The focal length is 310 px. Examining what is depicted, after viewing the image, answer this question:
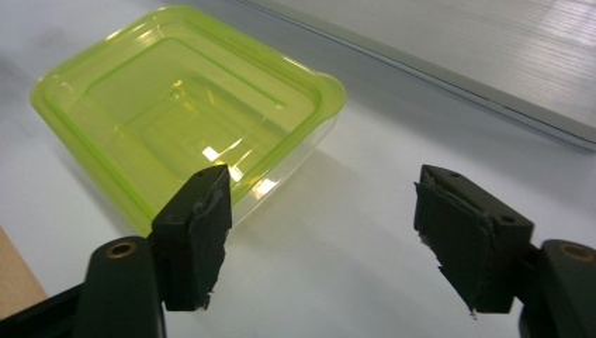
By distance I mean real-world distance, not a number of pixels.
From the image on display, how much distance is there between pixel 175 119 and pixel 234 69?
5.2 cm

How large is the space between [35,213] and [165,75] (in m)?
0.119

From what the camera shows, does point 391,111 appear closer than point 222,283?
No

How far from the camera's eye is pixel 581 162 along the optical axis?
0.172m

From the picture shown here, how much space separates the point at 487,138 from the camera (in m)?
0.186

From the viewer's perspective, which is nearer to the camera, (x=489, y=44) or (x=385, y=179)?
(x=385, y=179)

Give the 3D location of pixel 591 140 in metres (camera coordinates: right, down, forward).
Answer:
(0.164, -0.016, 0.170)

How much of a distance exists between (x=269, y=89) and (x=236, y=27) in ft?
0.353

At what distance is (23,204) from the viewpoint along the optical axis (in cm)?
19.3

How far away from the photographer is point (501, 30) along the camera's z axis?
215 mm

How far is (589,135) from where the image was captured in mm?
170

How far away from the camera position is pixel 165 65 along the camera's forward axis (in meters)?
0.218

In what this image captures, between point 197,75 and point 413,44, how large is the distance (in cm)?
15.3

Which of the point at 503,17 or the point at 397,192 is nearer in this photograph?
the point at 397,192

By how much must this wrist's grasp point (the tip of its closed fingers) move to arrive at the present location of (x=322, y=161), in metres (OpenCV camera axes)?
(0.007, -0.011, 0.076)

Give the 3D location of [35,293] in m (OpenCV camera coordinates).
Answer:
(-0.142, 0.068, 0.164)

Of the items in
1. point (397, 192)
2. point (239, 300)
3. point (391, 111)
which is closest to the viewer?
point (239, 300)

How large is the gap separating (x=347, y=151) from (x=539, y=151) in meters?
0.111

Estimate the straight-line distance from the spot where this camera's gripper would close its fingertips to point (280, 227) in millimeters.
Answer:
64

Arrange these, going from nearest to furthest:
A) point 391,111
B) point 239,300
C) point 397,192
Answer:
point 239,300, point 397,192, point 391,111

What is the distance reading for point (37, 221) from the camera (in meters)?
0.185

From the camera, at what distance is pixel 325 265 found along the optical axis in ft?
0.510

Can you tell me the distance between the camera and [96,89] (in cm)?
21.0

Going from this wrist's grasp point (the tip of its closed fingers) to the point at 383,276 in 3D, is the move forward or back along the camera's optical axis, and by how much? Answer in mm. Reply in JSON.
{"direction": "forward", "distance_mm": 38}

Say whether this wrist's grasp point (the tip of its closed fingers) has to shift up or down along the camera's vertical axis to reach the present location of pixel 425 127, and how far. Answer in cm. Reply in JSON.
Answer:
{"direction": "up", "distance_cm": 3.3}

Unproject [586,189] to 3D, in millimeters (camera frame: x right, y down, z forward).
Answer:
(156, 11, 163)

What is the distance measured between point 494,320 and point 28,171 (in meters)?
0.287
